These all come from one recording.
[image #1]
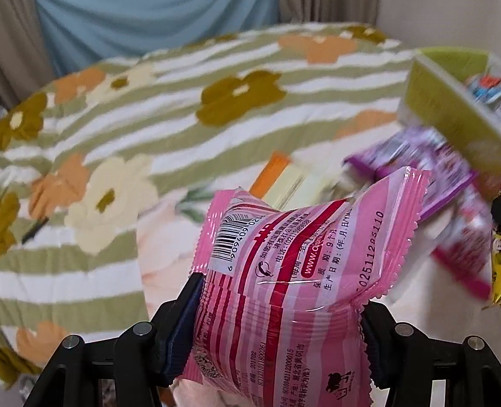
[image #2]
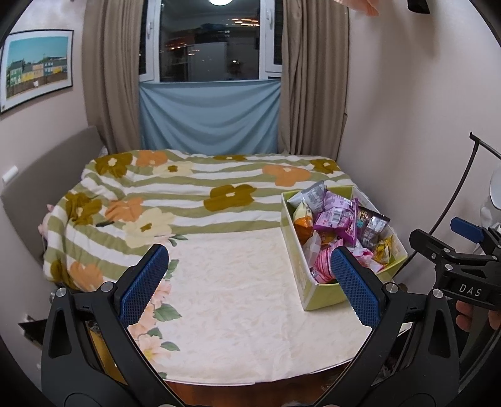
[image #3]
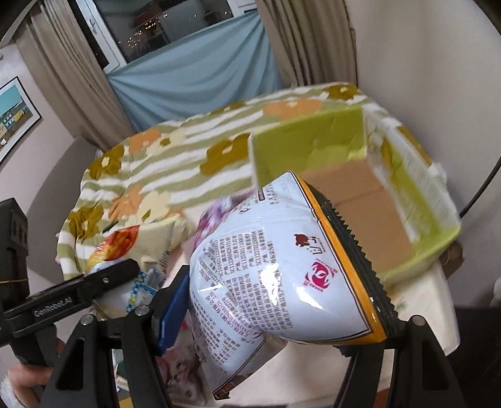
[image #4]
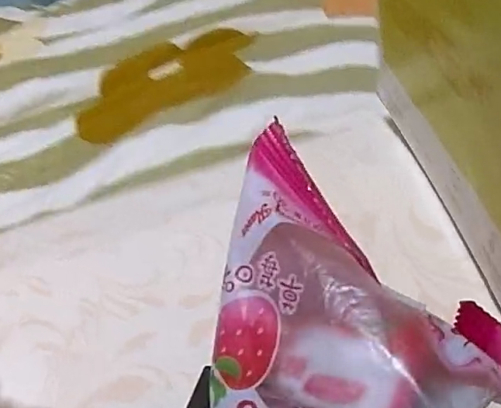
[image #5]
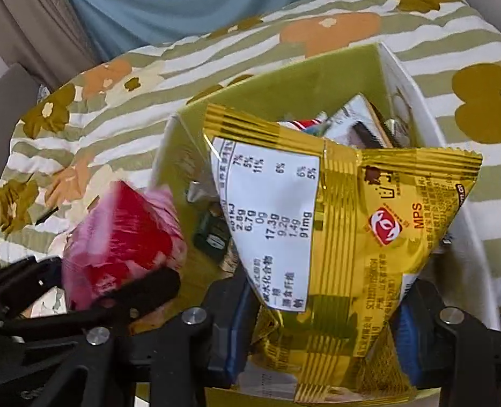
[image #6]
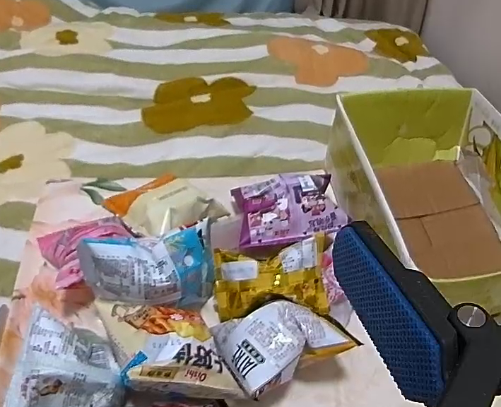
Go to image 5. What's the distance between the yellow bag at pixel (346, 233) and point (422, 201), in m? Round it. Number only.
0.02
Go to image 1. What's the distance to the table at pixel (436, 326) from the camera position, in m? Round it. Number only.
0.19
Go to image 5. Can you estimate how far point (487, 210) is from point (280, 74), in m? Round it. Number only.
0.40
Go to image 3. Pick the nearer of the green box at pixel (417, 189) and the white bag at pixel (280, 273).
white bag
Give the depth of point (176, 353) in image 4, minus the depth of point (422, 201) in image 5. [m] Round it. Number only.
0.10
